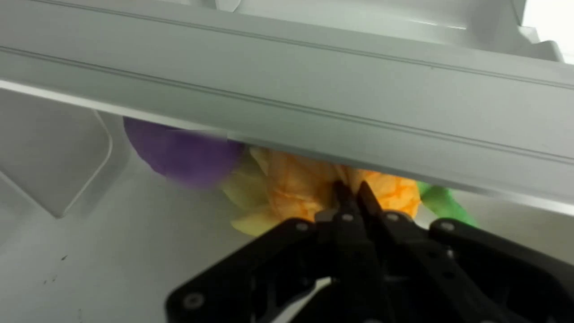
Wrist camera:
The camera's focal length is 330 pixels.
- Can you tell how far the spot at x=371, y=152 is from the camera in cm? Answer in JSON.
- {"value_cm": 12.7}
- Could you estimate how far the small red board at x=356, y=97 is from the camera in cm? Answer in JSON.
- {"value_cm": null}
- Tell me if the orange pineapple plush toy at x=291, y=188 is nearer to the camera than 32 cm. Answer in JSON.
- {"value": true}
